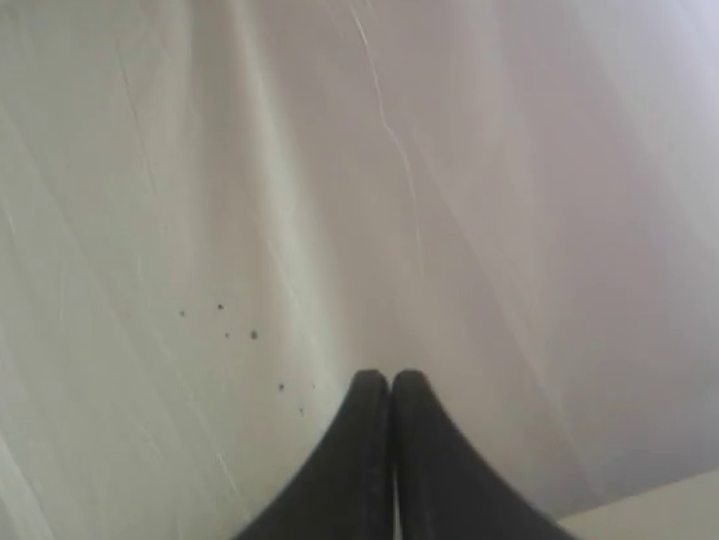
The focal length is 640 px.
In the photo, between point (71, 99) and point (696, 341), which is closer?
point (696, 341)

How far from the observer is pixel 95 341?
99.0 cm

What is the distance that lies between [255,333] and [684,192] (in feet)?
1.917

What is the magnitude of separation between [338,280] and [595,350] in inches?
13.34

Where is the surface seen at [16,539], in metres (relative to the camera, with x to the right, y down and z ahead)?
(-0.562, 0.440, 1.085)

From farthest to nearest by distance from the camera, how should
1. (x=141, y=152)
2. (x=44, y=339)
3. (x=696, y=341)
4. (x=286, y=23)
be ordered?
(x=44, y=339)
(x=141, y=152)
(x=286, y=23)
(x=696, y=341)

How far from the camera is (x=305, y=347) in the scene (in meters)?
0.892

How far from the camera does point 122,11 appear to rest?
0.915m

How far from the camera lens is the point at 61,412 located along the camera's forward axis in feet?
3.355

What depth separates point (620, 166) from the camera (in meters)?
0.750

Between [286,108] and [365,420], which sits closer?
[365,420]

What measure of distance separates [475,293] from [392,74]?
29.8 cm

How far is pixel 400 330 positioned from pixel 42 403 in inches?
23.48

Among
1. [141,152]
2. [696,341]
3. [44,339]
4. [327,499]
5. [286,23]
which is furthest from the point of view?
[44,339]

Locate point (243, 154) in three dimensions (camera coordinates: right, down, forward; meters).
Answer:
(-0.160, -0.159, 0.881)

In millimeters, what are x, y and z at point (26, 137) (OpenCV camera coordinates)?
(-505, -201, 986)

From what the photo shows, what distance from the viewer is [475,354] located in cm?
81.9

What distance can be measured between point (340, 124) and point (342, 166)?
5.4cm

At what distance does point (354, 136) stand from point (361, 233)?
0.127 metres

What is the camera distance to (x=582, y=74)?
2.449ft

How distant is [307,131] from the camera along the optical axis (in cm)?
84.7

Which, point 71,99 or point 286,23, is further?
point 71,99

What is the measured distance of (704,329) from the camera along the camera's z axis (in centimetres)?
74.7
